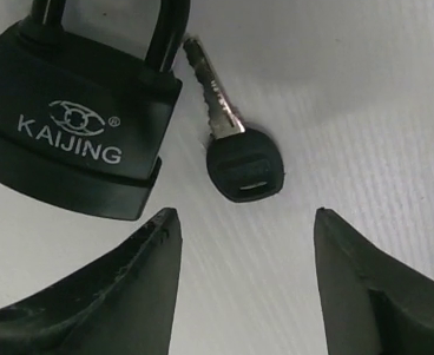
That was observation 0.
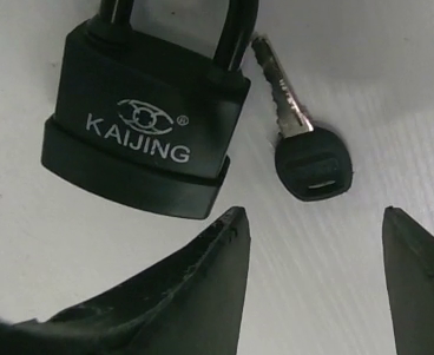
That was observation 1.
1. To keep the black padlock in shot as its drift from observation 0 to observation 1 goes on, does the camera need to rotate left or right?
right
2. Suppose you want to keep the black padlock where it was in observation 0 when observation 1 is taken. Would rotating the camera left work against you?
yes
